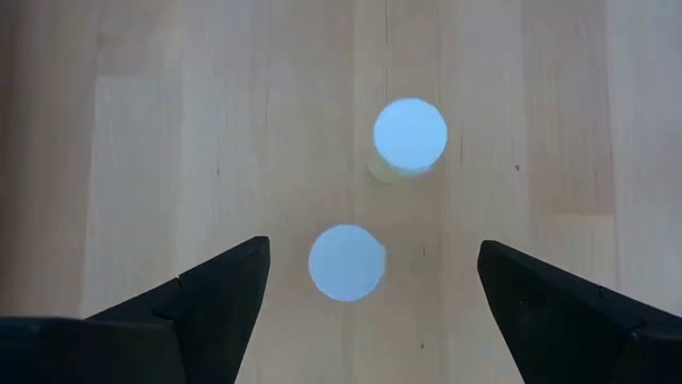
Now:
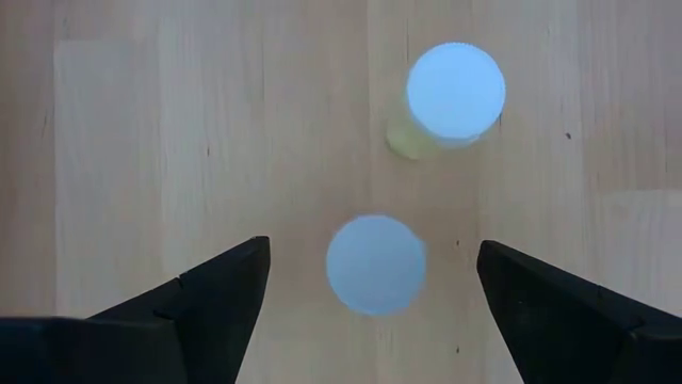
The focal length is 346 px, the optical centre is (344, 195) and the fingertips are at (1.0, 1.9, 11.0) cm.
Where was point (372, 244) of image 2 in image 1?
[344, 246]
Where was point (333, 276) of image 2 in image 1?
[314, 273]
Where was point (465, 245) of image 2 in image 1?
[430, 253]
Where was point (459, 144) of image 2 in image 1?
[410, 174]
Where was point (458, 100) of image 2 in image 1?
[411, 142]
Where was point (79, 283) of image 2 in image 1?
[101, 286]
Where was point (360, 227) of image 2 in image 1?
[335, 234]
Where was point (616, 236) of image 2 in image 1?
[558, 252]
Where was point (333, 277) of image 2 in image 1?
[314, 274]
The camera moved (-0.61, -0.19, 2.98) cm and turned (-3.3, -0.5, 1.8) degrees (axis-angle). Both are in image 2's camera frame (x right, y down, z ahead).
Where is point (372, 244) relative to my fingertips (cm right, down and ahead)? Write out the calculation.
In image 1: (344, 246)
Lens distortion: small
With the camera's turn undone = (344, 246) rotated by (3.3, 0.5, -1.8) degrees = (348, 226)
Parallax in x = 348 − 372 = -24 px
Pixels from centre = 348 − 344 = 4 px
Depth = (focal length × move right − pixels from centre × move ahead) / parallax = (346 × (-0.61) − 4 × 2.98) / (-24) = (-211.06 − 11.92) / (-24) = -222.98 / (-24) = 9.3 cm
Right of the camera = (x − centre x) × depth / focal length = (372 − 344) × 9.3 / 346 = 0.8 cm
Down from the camera = (y − centre y) × depth / focal length = (244 − 195) × 9.3 / 346 = 1.3 cm
Offset = (right, down, depth) − fingertips = (0.8, 1.3, 9.3) − (1.0, 1.9, 11.0) = (-0.2, -0.6, -1.7) cm
Between the fingers? maybe
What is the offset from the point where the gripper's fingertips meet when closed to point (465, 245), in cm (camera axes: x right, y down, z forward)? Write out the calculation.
In image 1: (430, 253)
Lens distortion: small
With the camera's turn undone = (430, 253) rotated by (3.3, 0.5, -1.8) degrees = (434, 230)
Parallax in x = 434 − 465 = -31 px
Pixels from centre = 434 − 344 = 90 px
Depth = (focal length × move right − pixels from centre × move ahead) / parallax = (346 × (-0.61) − 90 × 2.98) / (-31) = (-211.06 − 268.2) / (-31) = -479.26 / (-31) = 15.5 cm
Right of the camera = (x − centre x) × depth / focal length = (465 − 344) × 15.5 / 346 = 5.4 cm
Down from the camera = (y − centre y) × depth / focal length = (245 − 195) × 15.5 / 346 = 2.2 cm
Offset = (right, down, depth) − fingertips = (5.4, 2.2, 15.5) − (1.0, 1.9, 11.0) = (4.4, 0.3, 4.5) cm
Between the fingers? no
